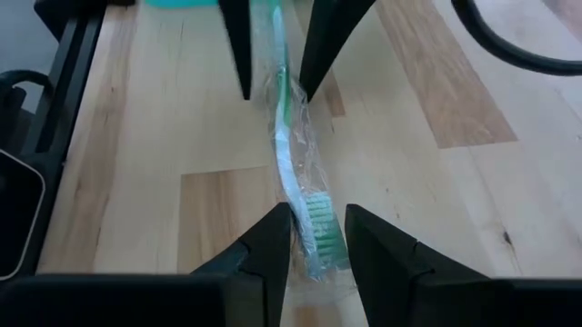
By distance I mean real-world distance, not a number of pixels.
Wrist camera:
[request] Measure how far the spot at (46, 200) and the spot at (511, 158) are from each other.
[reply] 8.6 inches
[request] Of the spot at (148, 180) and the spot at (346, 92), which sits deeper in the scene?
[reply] the spot at (346, 92)
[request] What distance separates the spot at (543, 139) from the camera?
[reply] 6.1 inches
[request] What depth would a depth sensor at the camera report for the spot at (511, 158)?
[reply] 5.9 inches
